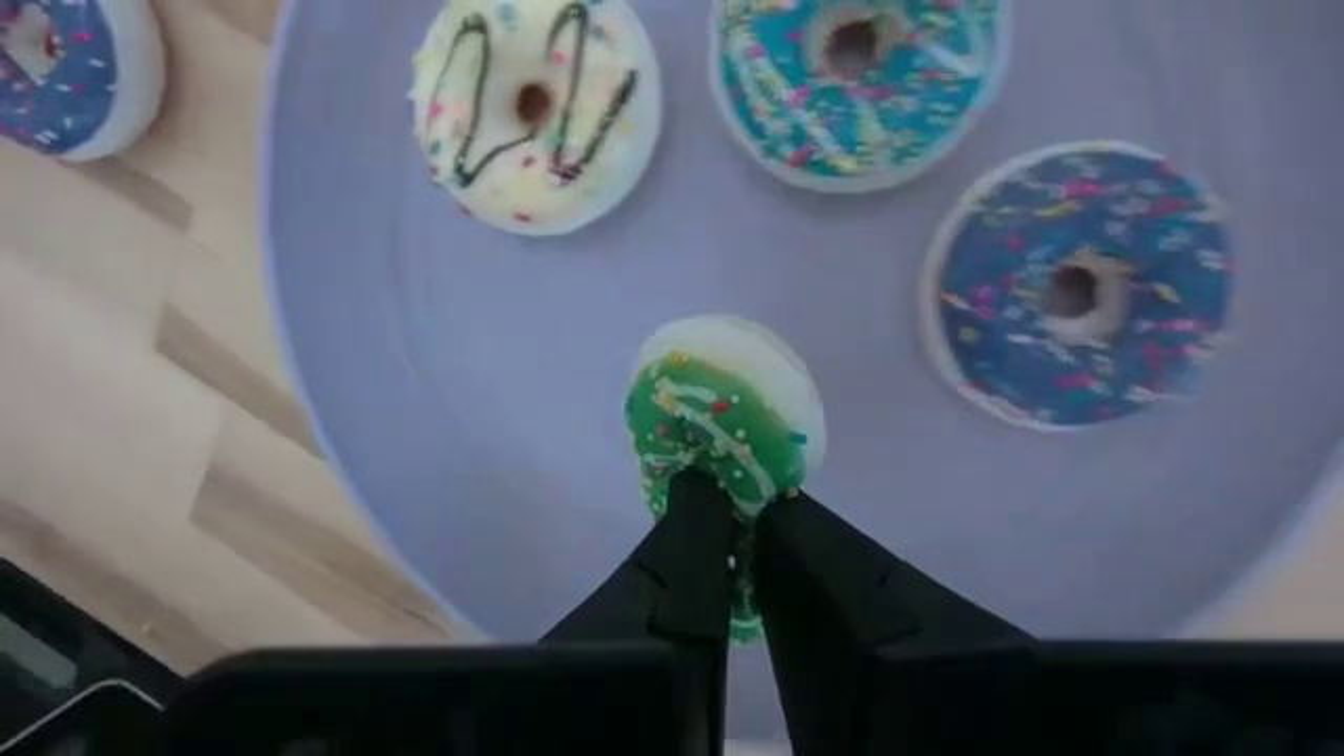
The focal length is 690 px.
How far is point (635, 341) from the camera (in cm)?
14.2
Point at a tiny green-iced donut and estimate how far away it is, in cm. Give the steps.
Position in the image: (725, 418)
Edge pixels: (626, 418), (822, 418)
Size in the image = 822 − 626 = 196 px
Real size ≈ 3.1 cm
Depth = focal length × real size ÷ size in the image = 690 × 3.1 ÷ 196 = 10.9 cm
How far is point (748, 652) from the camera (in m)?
0.144
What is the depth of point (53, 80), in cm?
15.2
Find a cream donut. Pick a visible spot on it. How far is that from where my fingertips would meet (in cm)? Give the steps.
Where the fingertips would meet: at (742, 496), depth ≈ 10.9 cm
Cream donut: at (534, 93), depth ≈ 12.3 cm
Forward = object depth − fingertip depth = 12.3 − 10.9 = 1.4 cm
Right of the fingertips ≈ -3.6 cm
Down from the fingertips ≈ -7.0 cm
Straight-line distance = √(forward² + right² + down²) = √(1.4² + (-3.6)² + (-7.0)²) = 8.0 cm
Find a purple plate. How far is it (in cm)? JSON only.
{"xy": [465, 328], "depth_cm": 15.0}
